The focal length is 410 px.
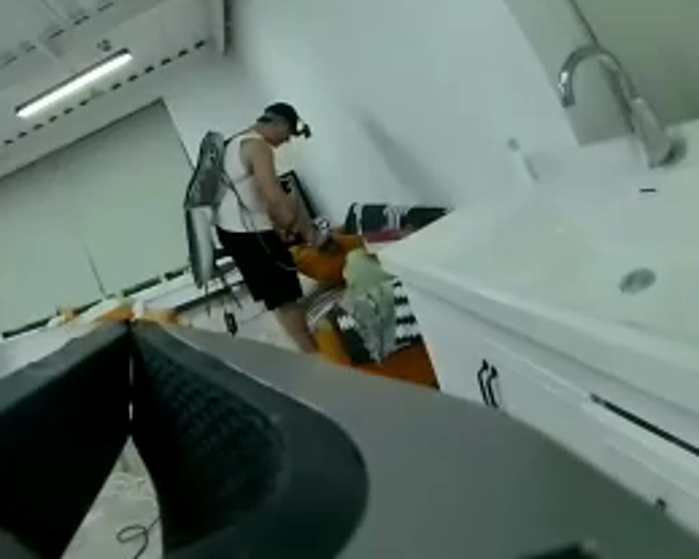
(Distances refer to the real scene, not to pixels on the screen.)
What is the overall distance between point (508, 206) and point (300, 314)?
1432 millimetres

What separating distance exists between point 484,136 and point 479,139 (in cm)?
3.4

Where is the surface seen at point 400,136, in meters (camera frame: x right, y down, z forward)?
(0.255, -0.608, 1.873)

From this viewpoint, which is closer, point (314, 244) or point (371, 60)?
point (371, 60)

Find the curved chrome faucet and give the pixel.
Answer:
(649,133)

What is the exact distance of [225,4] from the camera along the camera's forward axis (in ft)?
10.772

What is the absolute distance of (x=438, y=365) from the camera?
1.223m

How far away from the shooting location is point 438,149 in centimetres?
165.0

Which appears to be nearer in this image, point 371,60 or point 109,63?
point 371,60

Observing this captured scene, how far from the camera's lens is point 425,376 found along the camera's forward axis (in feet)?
5.488

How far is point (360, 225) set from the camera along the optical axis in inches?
114.31

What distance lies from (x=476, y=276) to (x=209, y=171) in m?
1.562

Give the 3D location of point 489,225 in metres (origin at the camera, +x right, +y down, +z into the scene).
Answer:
(0.332, -0.111, 1.055)

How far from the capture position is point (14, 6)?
1.611 metres

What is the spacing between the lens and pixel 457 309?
910 millimetres

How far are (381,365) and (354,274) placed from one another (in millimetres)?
390

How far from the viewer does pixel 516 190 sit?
3.771ft
